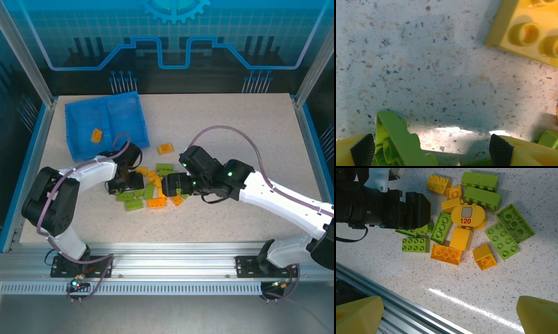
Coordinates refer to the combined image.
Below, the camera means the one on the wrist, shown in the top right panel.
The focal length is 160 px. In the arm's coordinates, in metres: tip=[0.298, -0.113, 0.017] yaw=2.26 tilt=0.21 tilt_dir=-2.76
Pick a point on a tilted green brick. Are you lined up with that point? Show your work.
Tilted green brick: pixel (398, 143)
Where the gripper would land: (431, 135)
Offset right in the picture ~ -0.017 m
Offset up in the picture ~ 0.011 m, after correcting for the viewing angle (in raw pixels, the point is below the landing spot)
Picture right, in the arm's axes = (cos(yaw), sin(yaw)) = (cos(2.26), sin(2.26)) = (-0.636, 0.772)
Picture up, in the arm's axes = (-sin(yaw), cos(yaw)) = (-0.772, -0.636)
Move = offset right * picture right + offset up * picture up = -0.017 * (-0.636, 0.772) + 0.011 * (-0.772, -0.636) = (0.002, -0.020) m
Goal = tip + move = (0.298, -0.113) + (0.002, -0.020) = (0.300, -0.133) m
Distance to move = sqrt(0.002**2 + (-0.020)**2) = 0.02010 m
Lined up (within 0.02 m)? 0.02010 >= 0.02, so no
